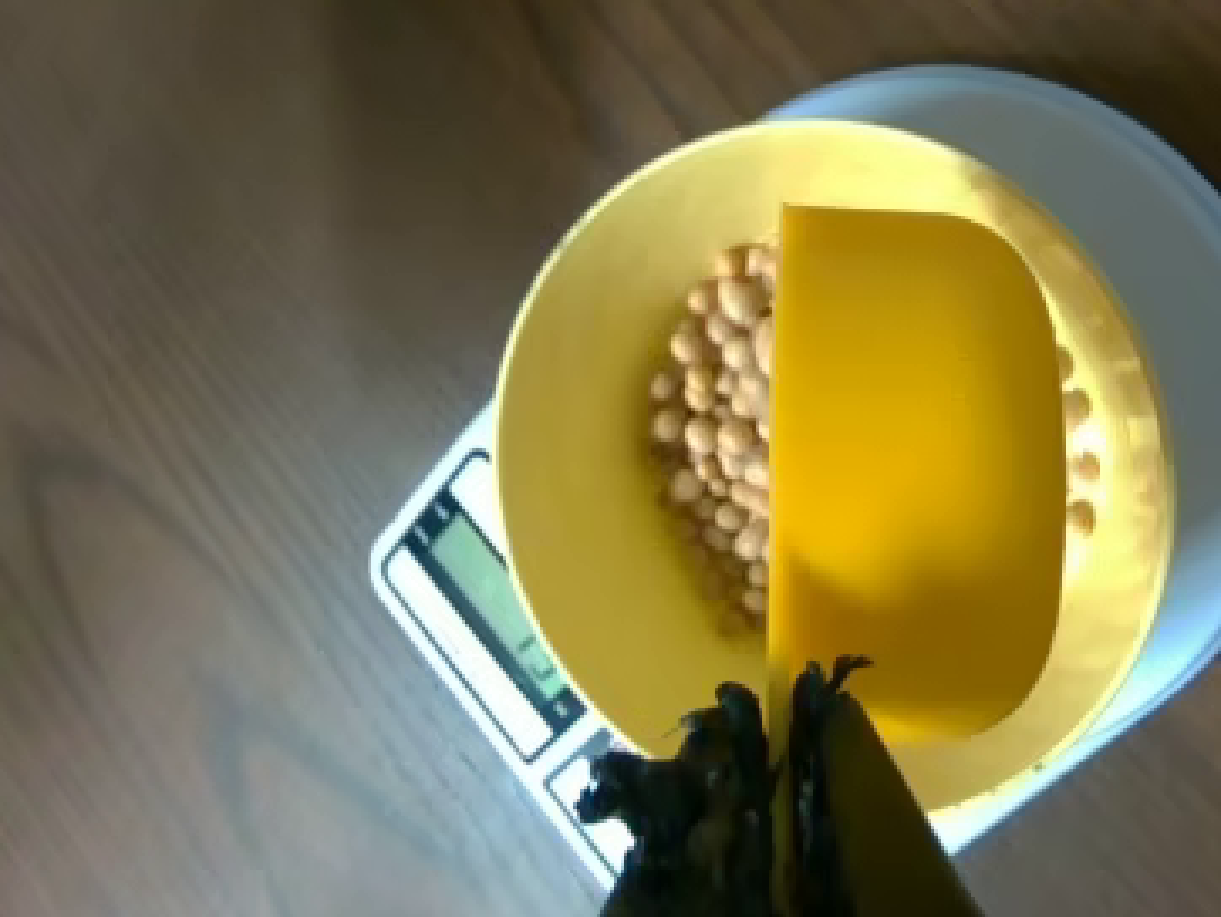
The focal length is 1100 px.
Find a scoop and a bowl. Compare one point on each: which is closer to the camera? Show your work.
Scoop: pixel (915, 392), depth ≈ 11.8 cm
Bowl: pixel (602, 564), depth ≈ 21.6 cm
Comparison: 11.8 < 21.6
Closer to the camera: scoop
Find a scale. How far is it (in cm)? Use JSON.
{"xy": [1141, 210], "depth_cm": 20.1}
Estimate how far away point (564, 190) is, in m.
0.286
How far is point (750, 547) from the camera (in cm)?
22.4
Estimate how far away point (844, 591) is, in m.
0.113
